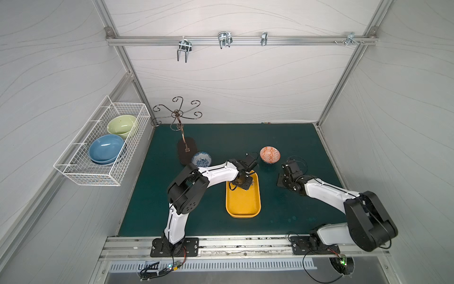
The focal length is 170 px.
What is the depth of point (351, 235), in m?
0.474
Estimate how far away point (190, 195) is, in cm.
50.2
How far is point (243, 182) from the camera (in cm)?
79.8
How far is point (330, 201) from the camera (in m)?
0.547
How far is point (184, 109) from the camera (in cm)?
86.1
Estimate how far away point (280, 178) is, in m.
0.841
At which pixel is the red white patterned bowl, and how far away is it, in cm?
(270, 154), 105.9 cm
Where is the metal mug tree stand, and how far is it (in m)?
(177, 114), 0.839 m
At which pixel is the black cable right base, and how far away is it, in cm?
(306, 251), 74.1 cm
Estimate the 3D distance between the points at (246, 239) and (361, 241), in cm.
46.6
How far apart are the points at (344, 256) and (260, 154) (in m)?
0.578
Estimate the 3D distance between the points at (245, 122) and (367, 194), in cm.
87.4
